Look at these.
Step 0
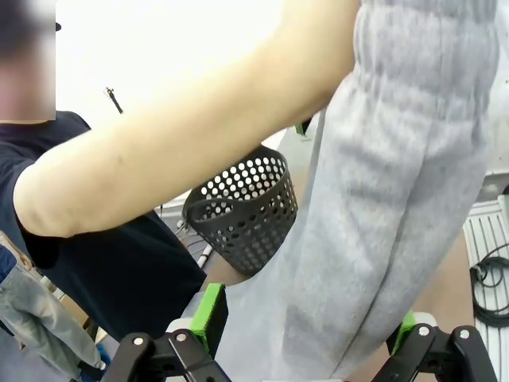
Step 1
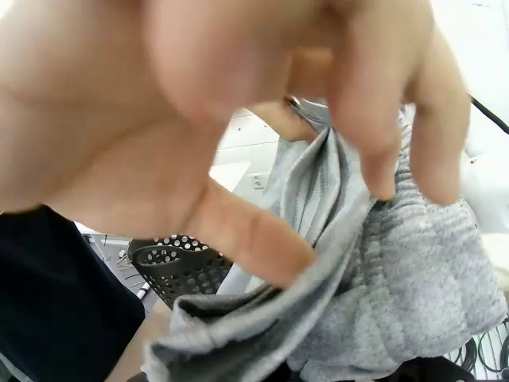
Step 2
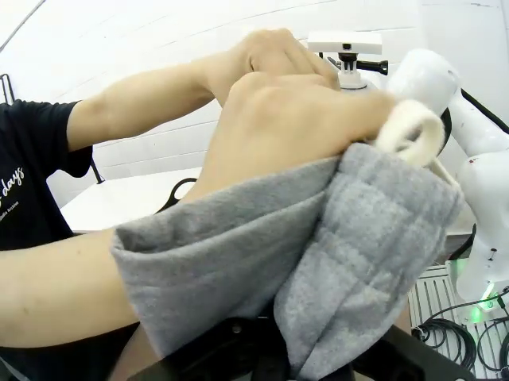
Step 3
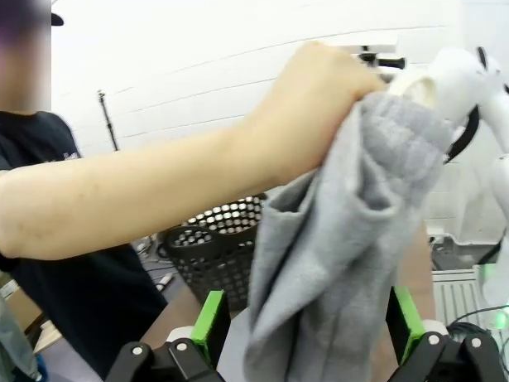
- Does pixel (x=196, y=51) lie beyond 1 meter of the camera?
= Yes
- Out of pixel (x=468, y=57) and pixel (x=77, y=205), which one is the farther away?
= pixel (x=468, y=57)
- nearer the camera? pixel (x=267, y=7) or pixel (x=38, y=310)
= pixel (x=267, y=7)
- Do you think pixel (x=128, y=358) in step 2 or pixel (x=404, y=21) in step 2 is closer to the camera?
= pixel (x=128, y=358) in step 2
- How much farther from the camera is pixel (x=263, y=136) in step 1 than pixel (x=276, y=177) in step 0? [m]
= 1.04
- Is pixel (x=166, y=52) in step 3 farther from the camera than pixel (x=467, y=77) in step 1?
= Yes
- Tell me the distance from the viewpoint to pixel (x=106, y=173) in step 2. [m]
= 2.21
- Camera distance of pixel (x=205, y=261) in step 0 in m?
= 2.05
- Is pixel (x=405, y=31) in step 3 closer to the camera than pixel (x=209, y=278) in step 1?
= No
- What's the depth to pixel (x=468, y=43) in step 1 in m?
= 1.11
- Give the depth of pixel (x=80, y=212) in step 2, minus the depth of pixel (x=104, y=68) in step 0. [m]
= -0.63
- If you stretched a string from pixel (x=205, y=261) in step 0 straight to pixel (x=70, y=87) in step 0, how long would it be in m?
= 2.07
